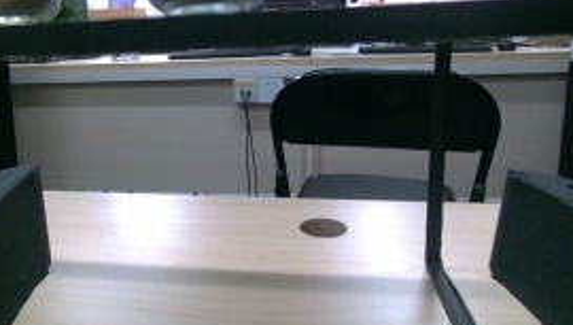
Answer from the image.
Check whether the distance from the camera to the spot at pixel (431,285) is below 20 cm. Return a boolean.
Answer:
false
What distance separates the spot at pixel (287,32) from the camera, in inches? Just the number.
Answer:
7.5
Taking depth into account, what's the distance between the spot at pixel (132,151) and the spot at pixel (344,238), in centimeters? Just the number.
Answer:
134.8
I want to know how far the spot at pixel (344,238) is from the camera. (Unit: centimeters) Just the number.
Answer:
47.9
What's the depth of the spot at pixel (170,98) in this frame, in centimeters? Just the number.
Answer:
160.1
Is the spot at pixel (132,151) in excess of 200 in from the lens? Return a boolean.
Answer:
false
